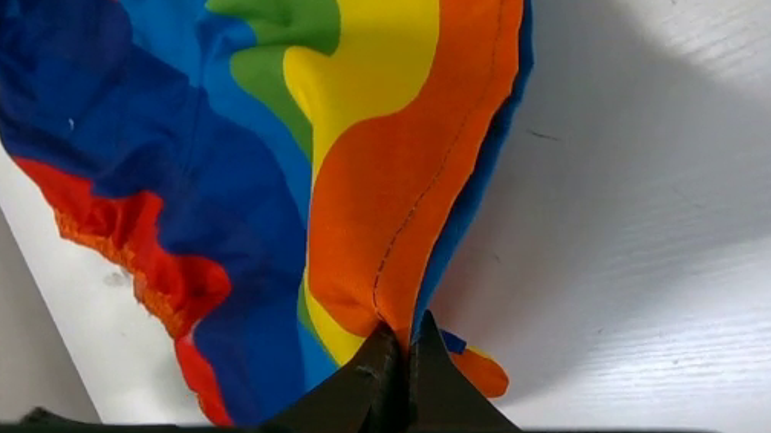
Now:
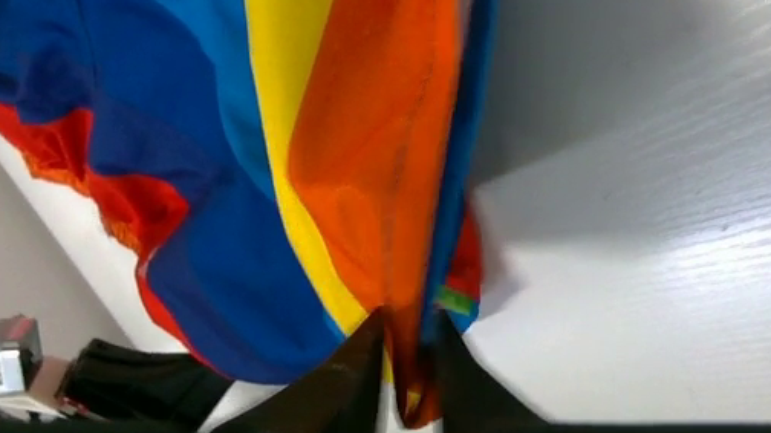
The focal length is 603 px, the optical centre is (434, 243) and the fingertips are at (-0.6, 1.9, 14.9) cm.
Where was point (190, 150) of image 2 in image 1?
[250, 244]
